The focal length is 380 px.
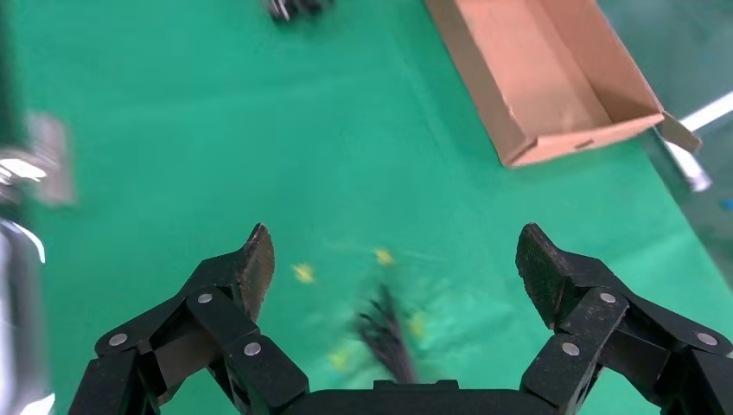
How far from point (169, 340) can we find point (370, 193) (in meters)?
0.230

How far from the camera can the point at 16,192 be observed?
23.9 cm

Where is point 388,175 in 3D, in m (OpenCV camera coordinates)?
(0.017, -0.031, 0.321)

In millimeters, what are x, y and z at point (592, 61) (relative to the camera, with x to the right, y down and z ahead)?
(266, -178, 444)

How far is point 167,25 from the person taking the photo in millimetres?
318

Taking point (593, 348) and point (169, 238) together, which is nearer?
point (593, 348)

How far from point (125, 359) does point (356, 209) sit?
0.228 meters

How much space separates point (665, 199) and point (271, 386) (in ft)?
1.561

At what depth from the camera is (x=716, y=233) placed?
0.416 m

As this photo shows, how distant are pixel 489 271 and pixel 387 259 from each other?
0.297 feet

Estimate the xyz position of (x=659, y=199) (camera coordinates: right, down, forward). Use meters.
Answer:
(0.311, -0.013, 0.400)

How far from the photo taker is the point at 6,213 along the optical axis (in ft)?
0.766

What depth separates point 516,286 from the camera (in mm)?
319

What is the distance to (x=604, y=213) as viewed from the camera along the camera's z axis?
373 millimetres

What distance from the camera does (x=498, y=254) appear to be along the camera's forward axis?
0.324 m

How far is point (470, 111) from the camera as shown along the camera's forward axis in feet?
1.235

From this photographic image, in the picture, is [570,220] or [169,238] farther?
[570,220]

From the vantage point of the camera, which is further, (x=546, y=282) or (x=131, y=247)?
(x=131, y=247)

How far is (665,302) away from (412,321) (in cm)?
25.7

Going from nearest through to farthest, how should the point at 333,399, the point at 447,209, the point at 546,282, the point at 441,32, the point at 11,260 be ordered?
the point at 333,399 → the point at 546,282 → the point at 11,260 → the point at 447,209 → the point at 441,32

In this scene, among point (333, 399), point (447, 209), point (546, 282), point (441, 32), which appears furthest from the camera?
point (441, 32)

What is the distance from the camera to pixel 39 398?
20.7 cm

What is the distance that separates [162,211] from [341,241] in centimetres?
12.8
